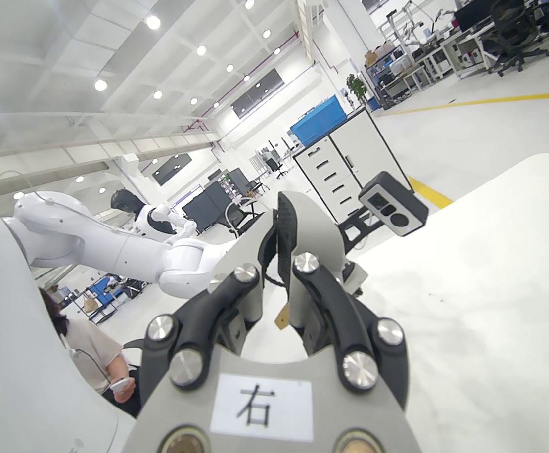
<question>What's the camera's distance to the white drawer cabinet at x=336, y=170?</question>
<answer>I'd say 6.9 feet.</answer>
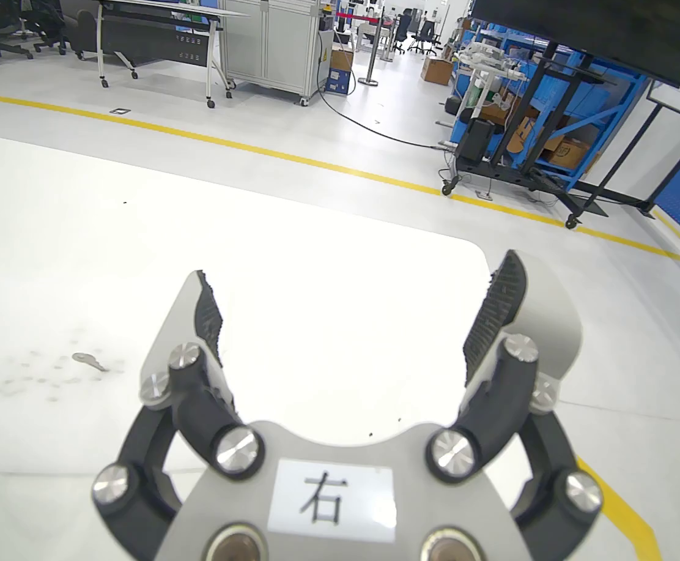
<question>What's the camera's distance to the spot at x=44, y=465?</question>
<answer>I'd say 0.7 feet.</answer>
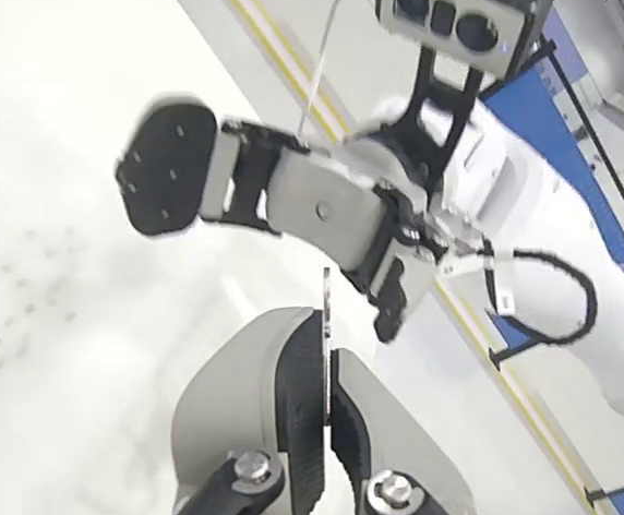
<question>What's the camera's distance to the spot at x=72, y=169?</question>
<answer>I'd say 1.2 feet.</answer>
